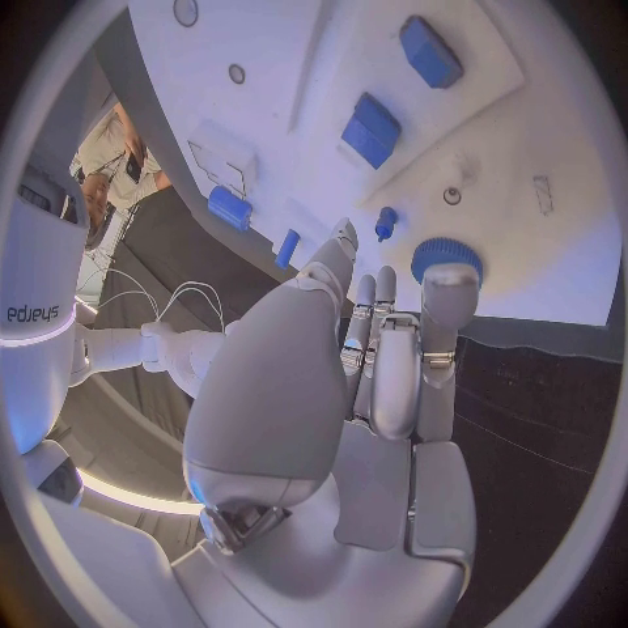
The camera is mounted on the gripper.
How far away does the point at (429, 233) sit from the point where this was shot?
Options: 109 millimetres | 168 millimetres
109 millimetres
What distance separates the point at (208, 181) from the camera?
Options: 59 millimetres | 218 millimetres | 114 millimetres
218 millimetres
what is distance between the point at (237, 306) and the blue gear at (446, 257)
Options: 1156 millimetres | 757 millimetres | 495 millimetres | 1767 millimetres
1156 millimetres
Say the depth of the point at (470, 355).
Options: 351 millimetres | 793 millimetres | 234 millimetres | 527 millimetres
527 millimetres
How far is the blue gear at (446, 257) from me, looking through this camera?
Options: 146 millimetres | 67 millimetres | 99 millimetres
99 millimetres
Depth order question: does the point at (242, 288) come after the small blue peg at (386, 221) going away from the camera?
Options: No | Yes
Yes
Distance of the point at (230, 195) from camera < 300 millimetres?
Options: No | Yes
Yes
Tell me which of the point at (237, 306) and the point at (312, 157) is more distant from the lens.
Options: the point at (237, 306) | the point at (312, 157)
the point at (237, 306)
